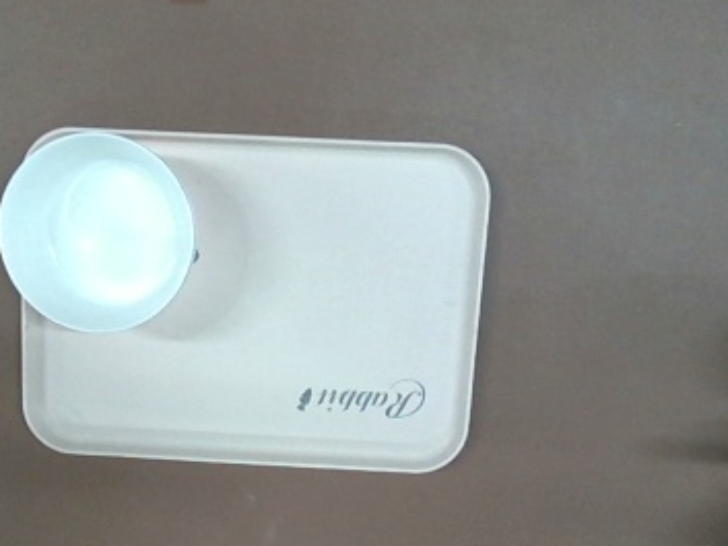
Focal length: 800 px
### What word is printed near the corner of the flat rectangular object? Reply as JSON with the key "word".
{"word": "Rabbit"}

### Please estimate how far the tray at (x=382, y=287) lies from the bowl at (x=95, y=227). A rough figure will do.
around 19 centimeters

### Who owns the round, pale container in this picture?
Can't tell from the photo.

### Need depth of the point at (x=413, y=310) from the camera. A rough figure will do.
around 55 centimeters

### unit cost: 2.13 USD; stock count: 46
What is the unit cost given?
The unit cost is 2.13 USD.

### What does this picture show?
A pale round bowl sits on one corner of a light rectangular tray with printed lettering, on a plain brown surface.

